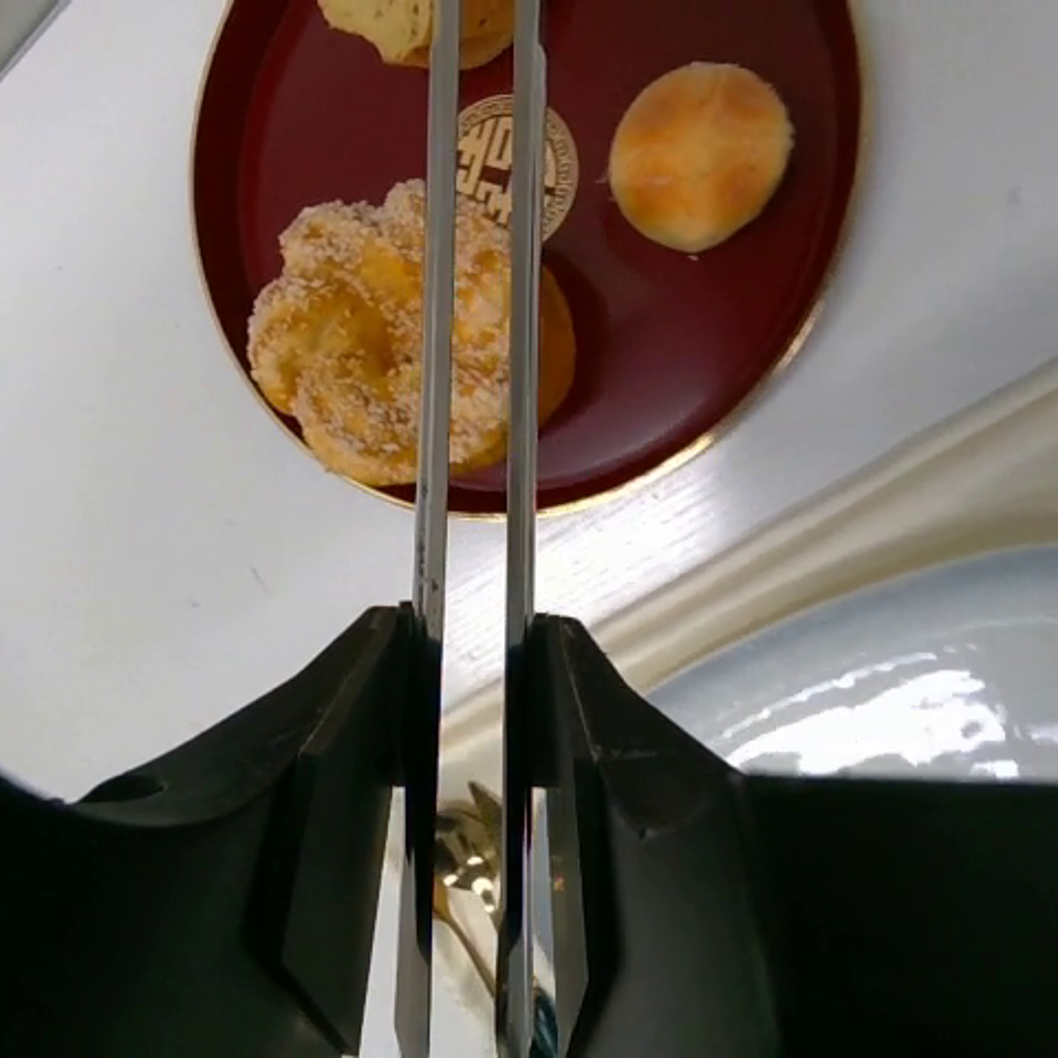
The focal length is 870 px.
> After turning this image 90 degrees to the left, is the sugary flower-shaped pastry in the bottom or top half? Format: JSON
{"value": "bottom"}
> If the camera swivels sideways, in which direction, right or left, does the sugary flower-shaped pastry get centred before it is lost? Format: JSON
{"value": "left"}
